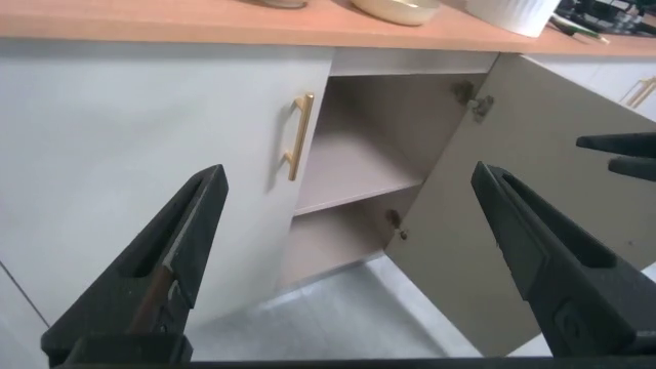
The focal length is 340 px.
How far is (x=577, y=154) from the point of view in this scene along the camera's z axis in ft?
1.831

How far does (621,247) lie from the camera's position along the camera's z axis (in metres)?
0.525
